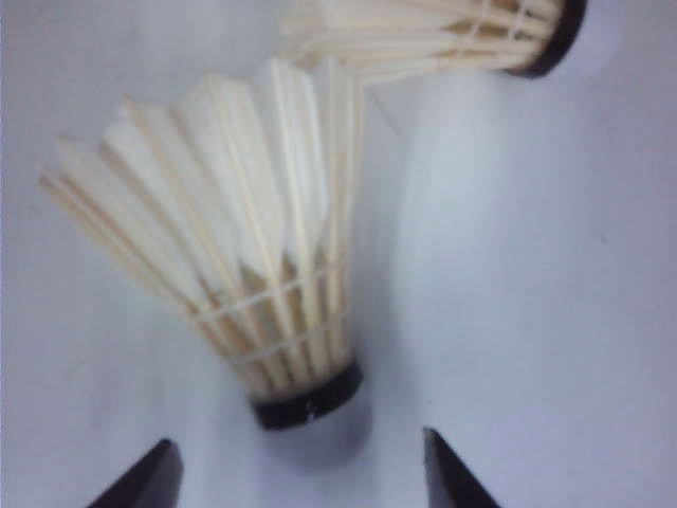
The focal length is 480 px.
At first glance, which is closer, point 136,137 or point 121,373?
point 136,137

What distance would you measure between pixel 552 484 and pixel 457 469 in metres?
0.062

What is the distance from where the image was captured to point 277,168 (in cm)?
8.3

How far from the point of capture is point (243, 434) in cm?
12.4

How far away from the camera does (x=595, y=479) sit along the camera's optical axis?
0.128 meters

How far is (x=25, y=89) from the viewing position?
12.9 centimetres

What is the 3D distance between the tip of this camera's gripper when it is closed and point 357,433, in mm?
30

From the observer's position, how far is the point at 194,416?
12.3 cm

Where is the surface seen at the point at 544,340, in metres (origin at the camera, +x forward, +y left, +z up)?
(0.131, -0.054, -0.023)

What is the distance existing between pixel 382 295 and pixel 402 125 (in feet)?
0.158

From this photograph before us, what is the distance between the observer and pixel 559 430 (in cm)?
12.9

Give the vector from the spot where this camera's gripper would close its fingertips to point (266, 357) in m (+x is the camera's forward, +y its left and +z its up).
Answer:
(0.002, 0.007, 0.017)

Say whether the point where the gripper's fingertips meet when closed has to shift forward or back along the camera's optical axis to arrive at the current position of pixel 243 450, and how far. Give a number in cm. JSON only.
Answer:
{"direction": "forward", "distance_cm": 2.8}

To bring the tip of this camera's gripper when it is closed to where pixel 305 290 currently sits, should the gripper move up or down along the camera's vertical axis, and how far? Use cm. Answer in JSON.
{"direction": "up", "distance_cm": 3.1}

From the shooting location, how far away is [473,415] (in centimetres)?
12.8

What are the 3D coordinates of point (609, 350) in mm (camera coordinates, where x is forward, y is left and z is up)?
(132, -72, -26)

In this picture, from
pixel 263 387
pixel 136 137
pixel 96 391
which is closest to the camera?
pixel 136 137

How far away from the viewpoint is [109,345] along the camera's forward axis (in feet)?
0.406

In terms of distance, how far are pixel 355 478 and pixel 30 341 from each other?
90 millimetres

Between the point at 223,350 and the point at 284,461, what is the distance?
0.145ft

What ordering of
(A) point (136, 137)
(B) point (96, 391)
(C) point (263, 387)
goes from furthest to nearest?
(B) point (96, 391)
(C) point (263, 387)
(A) point (136, 137)

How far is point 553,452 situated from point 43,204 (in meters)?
0.150

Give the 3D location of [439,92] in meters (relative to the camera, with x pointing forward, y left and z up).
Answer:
(0.137, -0.026, 0.046)

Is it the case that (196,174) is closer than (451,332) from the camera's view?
Yes

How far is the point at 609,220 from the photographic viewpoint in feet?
0.447

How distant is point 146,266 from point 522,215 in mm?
98

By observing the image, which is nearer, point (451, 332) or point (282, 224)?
point (282, 224)
